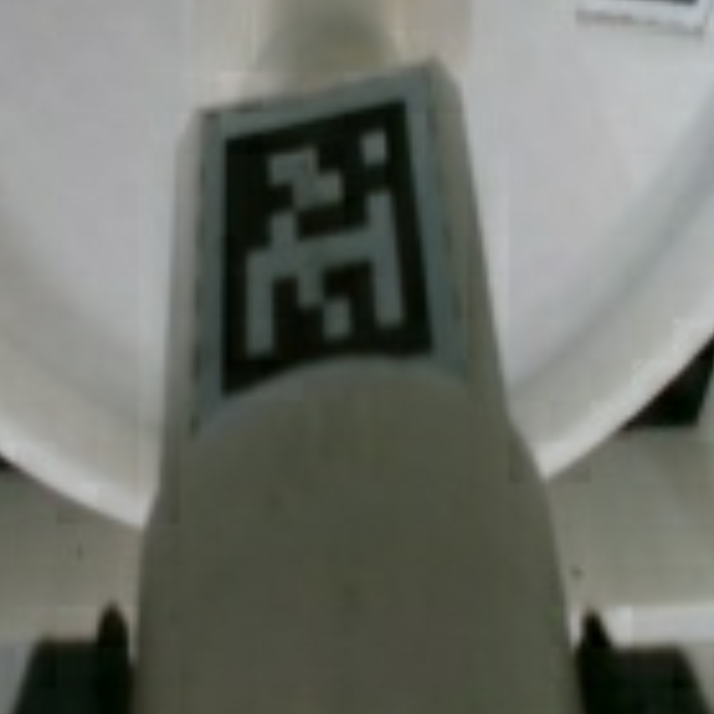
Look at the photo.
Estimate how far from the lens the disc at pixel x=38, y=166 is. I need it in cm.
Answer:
roughly 15.8cm
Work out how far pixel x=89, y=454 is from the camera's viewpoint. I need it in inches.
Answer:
roughly 7.3in
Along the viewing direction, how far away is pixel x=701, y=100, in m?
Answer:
roughly 0.167m
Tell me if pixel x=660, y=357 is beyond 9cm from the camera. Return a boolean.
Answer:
true
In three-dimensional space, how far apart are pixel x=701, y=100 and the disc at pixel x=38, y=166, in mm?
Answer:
roughly 133mm
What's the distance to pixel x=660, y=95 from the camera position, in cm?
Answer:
roughly 16.6cm
